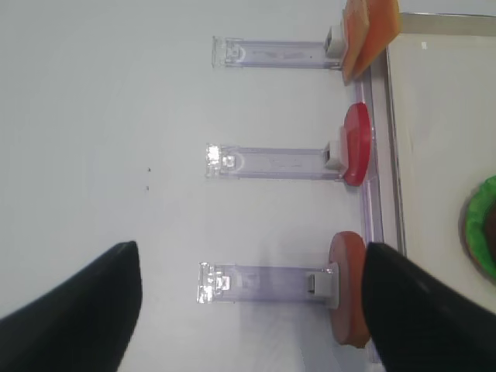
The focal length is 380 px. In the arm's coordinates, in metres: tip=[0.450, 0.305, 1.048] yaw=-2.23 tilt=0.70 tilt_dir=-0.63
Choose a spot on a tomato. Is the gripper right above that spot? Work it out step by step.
Tomato: at (356, 142)
Spot straight below the gripper: (256, 285)
Gap right in the image ≈ 0.094 m
Gap up in the image ≈ 0.122 m
Image right, in the arm's axes = (cos(yaw), sin(yaw)) = (cos(-2.23), sin(-2.23)) = (-0.612, -0.790)
Image up, in the arm's axes = (-sin(yaw), cos(yaw)) = (0.790, -0.612)
Move = gap right · image right + gap up · image up = 0.094 · (-0.612, -0.790) + 0.122 · (0.790, -0.612) = (0.039, -0.149) m
Goal = tip + move = (0.450, 0.305) + (0.039, -0.149) = (0.489, 0.156) m
Distance to move = √(0.039² + (-0.149)²) = 0.154 m
Lined up (within 0.02 m)? 0.154 ≥ 0.02, so no
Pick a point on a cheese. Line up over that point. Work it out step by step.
Cheese: at (370, 28)
Spot straight below the gripper: (256, 285)
Gap right in the image ≈ 0.120 m
Gap up in the image ≈ 0.246 m
Image right, in the arm's axes = (cos(yaw), sin(yaw)) = (cos(-2.23), sin(-2.23)) = (-0.612, -0.790)
Image up, in the arm's axes = (-sin(yaw), cos(yaw)) = (0.790, -0.612)
Move = gap right · image right + gap up · image up = 0.120 · (-0.612, -0.790) + 0.246 · (0.790, -0.612) = (0.121, -0.245) m
Goal = tip + move = (0.450, 0.305) + (0.121, -0.245) = (0.571, 0.060) m
Distance to move = √(0.121² + (-0.245)²) = 0.273 m
Lined up already (within 0.02 m)? 0.273 ≥ 0.02, so no
